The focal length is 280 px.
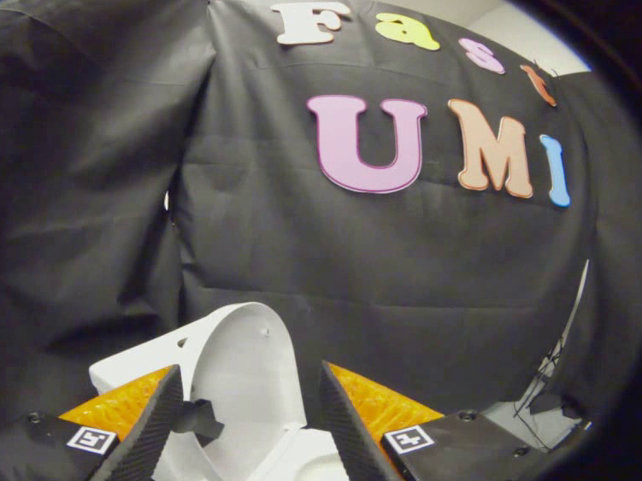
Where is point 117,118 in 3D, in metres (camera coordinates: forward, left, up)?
(0.396, 0.378, 0.296)

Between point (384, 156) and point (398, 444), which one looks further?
point (384, 156)

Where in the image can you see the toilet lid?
(245, 387)

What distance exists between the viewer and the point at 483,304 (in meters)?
0.68

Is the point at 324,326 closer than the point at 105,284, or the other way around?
the point at 105,284

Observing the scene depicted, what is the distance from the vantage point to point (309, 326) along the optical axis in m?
0.71

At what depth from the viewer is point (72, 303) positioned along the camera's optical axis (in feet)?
0.97

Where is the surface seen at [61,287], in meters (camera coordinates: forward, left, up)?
(0.282, 0.387, -0.075)

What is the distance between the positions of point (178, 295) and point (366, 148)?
24.86 inches

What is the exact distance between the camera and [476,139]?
0.64m

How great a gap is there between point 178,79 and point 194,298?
0.67 meters

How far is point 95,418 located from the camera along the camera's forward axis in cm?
5.8

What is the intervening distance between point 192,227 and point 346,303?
1.488ft

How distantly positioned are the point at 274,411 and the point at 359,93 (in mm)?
885

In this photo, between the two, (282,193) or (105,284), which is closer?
(105,284)

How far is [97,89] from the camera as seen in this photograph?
33.6cm

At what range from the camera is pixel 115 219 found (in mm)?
417

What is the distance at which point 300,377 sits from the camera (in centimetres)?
71.3
